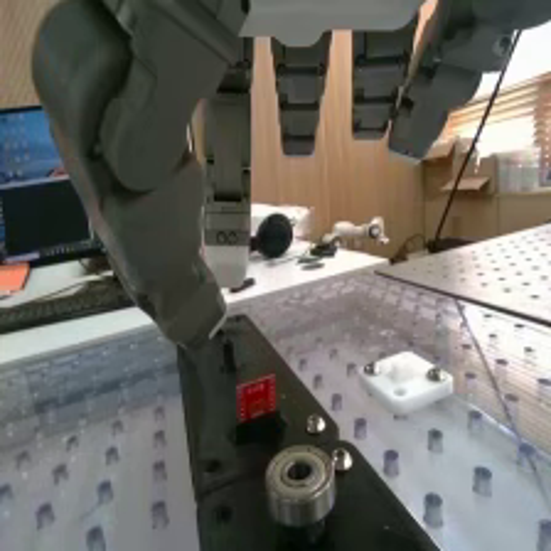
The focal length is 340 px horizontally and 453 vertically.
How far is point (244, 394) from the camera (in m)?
0.16
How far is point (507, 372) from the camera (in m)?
0.19
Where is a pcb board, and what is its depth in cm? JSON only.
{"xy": [257, 397], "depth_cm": 16.3}
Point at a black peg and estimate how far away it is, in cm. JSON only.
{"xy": [229, 355], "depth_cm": 22.9}
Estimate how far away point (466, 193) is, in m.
2.74
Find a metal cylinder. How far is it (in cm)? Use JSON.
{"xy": [301, 488], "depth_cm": 10.8}
